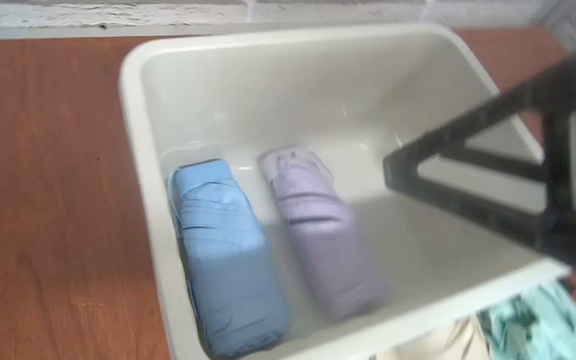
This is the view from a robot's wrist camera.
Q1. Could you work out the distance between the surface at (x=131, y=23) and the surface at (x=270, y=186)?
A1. Approximately 0.290 meters

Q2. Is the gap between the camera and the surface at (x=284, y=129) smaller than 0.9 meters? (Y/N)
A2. Y

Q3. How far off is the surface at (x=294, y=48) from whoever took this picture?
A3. Approximately 0.289 meters

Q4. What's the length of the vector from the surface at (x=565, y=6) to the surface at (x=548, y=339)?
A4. Approximately 0.657 meters

